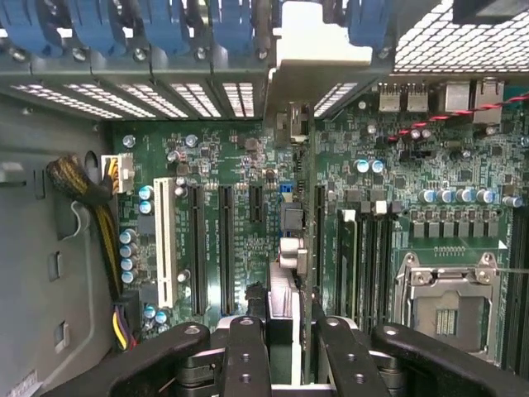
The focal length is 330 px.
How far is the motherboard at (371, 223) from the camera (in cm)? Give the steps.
Actual size ~ 27.8 cm
Opposite edges: (118, 205), (516, 234)
Size in pixels = sqrt((516 - 118)**2 + (234 - 205)**2) = 399 px
Distance = focal length * actual size / size in pixels = 330 * 27.8 / 399 = 23.0 cm
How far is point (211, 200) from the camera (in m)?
0.222
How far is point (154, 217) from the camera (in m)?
0.216
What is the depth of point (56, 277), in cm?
16.8
